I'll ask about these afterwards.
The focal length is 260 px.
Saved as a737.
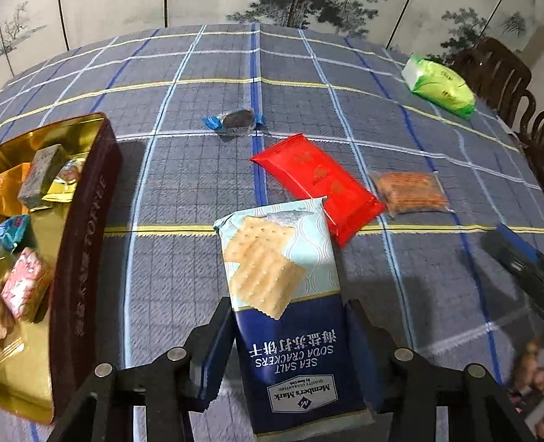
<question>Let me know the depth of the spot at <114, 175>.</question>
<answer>The spot at <114, 175> lies at roughly 199 millimeters from the camera.</answer>
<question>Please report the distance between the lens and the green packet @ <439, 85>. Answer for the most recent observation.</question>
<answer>From where the picture was taken, the green packet @ <439, 85> is about 338 millimeters away.</answer>
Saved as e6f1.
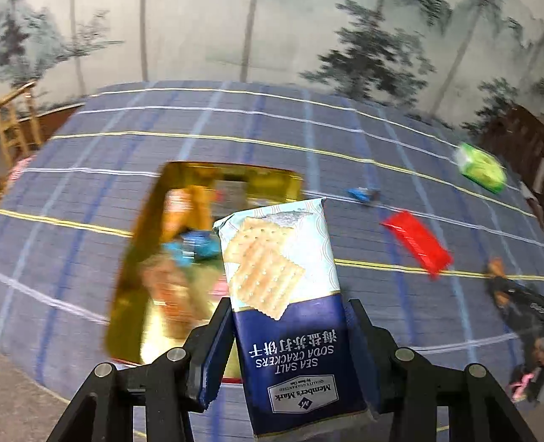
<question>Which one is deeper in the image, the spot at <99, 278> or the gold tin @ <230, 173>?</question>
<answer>Of the gold tin @ <230, 173> and the spot at <99, 278>, the more distant from the viewpoint is the gold tin @ <230, 173>.</answer>
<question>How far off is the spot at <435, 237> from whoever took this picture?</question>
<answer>Seen from the camera, the spot at <435, 237> lies at a depth of 345 millimeters.</answer>
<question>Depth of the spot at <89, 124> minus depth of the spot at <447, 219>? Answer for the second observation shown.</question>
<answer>The spot at <89, 124> is more remote from the camera than the spot at <447, 219> by 66 millimeters.</answer>
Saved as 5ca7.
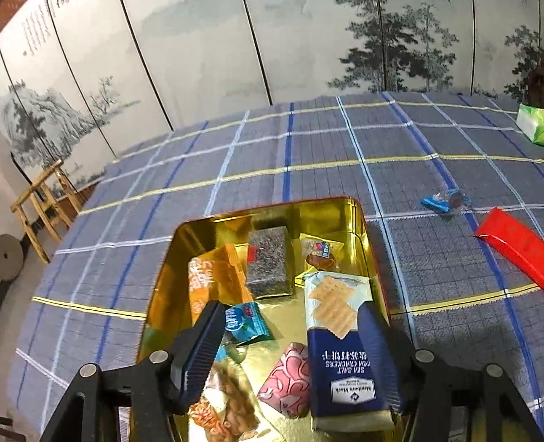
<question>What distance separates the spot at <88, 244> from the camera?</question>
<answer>From the lens, the spot at <88, 244> is about 368 millimeters away.</answer>
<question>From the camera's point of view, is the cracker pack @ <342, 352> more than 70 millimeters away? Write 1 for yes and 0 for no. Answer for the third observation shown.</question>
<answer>1</answer>
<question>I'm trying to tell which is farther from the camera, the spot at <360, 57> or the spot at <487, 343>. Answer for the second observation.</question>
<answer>Comparing the spot at <360, 57> with the spot at <487, 343>, the object at greater depth is the spot at <360, 57>.</answer>
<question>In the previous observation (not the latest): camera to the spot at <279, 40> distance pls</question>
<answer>The estimated depth of the spot at <279, 40> from the camera is 907 millimeters.</answer>
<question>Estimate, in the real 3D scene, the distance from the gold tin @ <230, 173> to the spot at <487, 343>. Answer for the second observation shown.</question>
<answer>Between the gold tin @ <230, 173> and the spot at <487, 343>, the distance is 421 millimeters.</answer>
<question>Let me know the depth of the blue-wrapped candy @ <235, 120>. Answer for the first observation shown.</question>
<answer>The range from the camera to the blue-wrapped candy @ <235, 120> is 230 millimeters.</answer>
